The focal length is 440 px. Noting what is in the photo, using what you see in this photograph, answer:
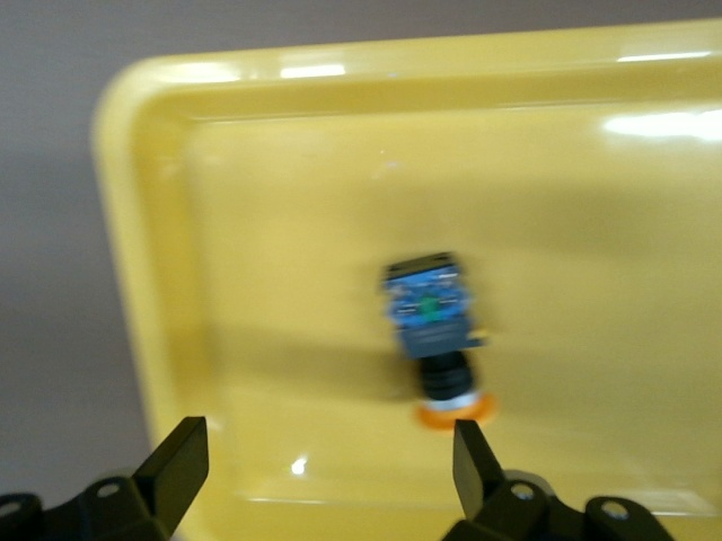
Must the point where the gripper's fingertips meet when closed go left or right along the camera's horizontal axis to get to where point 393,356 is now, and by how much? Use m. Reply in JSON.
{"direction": "right", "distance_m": 0.026}

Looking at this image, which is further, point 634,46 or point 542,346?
point 542,346

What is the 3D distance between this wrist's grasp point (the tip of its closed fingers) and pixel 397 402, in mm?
78

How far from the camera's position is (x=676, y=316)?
209 millimetres

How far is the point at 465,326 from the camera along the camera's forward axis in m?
0.19

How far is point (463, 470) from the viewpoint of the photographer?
5.26 inches

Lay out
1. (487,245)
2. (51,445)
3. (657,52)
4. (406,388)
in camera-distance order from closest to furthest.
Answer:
(657,52) → (487,245) → (406,388) → (51,445)

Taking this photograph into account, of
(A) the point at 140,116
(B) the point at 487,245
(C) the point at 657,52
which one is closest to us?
(C) the point at 657,52

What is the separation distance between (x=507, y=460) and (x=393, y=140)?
0.18 m

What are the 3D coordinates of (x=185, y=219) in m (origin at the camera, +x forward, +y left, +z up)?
(0.213, 0.087, 0.026)

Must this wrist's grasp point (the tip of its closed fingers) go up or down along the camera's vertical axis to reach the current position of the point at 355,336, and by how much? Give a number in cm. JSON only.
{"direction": "up", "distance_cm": 2.6}

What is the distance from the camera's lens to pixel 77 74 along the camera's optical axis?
20.2 centimetres

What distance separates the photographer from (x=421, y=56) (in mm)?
163

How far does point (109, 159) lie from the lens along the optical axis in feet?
0.60

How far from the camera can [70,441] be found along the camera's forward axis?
0.856 feet

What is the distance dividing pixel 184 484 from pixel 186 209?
13.0cm

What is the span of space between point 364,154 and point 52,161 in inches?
6.14

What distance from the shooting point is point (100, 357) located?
243 mm

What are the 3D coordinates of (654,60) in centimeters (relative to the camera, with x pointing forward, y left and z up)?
(15.7, -10.6, 7.7)

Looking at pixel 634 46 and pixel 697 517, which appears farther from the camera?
pixel 697 517

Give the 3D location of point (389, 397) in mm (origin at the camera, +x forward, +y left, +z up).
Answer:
(235, -14, -67)

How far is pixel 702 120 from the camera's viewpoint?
0.18m

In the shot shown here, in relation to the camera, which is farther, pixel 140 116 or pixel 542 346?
pixel 542 346

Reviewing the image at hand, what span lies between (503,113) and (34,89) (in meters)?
0.22

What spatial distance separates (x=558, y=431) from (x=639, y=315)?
0.07 m

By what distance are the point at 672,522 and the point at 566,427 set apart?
0.272ft

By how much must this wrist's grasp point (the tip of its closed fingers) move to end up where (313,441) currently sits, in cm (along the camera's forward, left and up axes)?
(8.3, 1.8, -3.6)
